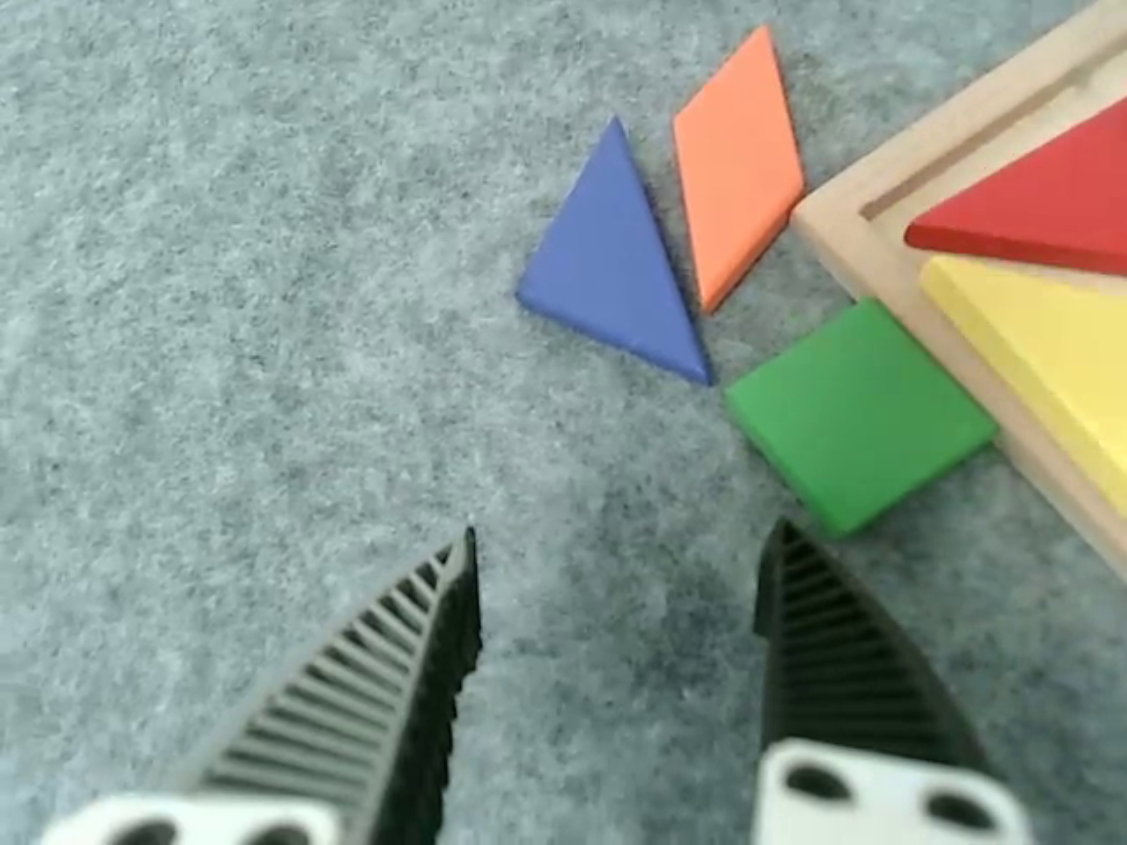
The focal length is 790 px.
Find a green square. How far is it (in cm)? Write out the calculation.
Position in the image: (856, 414)
Opposite edges: (777, 469), (937, 364)
Apparent size = sqrt((937 - 777)**2 + (469 - 364)**2) = 191 px
True size ~ 3.6 cm
Distance = focal length * true size / apparent size = 790 * 3.6 / 191 = 14.9 cm
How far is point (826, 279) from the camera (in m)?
0.17
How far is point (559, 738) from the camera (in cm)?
15.0
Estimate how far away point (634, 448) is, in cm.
16.7
